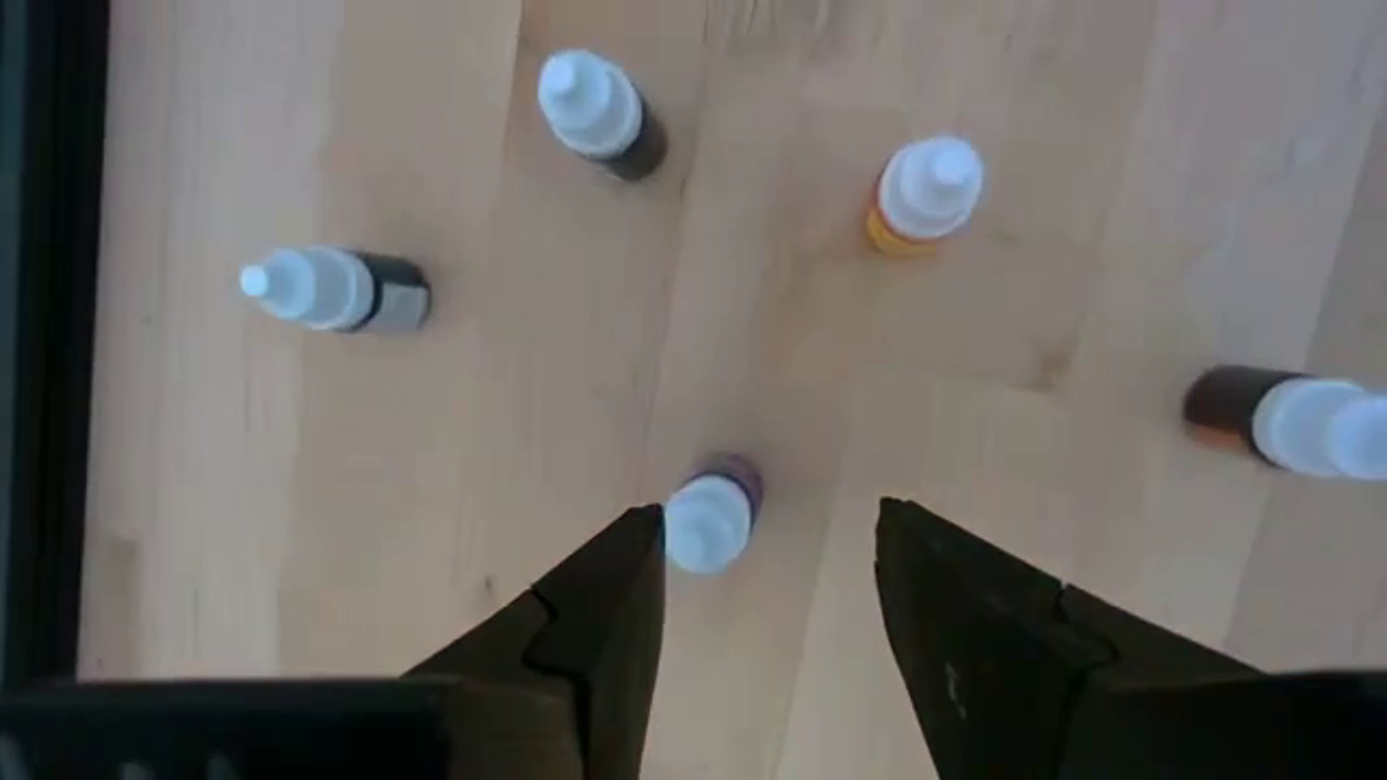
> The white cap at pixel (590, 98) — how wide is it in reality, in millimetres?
23 mm
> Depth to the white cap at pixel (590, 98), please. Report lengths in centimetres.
12.8 cm
